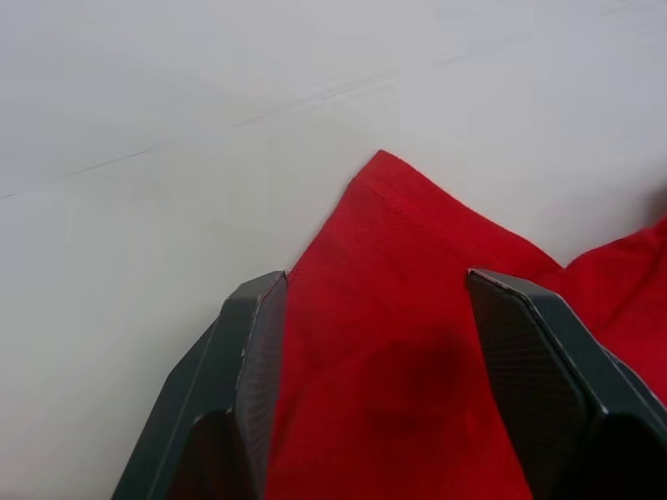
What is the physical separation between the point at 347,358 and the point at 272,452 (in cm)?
2.6

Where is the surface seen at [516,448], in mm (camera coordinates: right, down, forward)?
(33, 36, 73)

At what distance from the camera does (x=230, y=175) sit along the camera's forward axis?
0.124 m

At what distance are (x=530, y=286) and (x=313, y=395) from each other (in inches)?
2.01

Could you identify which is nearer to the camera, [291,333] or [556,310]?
[556,310]

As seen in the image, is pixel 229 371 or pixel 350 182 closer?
pixel 229 371

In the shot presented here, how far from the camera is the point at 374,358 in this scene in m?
0.098

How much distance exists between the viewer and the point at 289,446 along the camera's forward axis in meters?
0.085

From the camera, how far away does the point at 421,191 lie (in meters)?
0.133

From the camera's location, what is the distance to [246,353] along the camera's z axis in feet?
0.208

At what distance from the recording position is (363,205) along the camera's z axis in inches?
4.99

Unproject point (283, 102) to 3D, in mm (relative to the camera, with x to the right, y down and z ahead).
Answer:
(-17, -50, 138)

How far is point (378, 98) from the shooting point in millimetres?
145

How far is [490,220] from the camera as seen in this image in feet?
0.432

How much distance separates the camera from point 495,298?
8.2 cm

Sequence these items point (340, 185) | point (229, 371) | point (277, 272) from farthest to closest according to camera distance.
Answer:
1. point (340, 185)
2. point (277, 272)
3. point (229, 371)

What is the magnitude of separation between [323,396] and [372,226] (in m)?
0.051

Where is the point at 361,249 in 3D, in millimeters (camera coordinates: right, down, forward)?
(8, 0, 117)

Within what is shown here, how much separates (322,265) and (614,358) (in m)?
0.071

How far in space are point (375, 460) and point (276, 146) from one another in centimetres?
9.3

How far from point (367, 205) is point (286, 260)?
1.19 inches

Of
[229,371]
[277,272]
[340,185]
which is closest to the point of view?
[229,371]
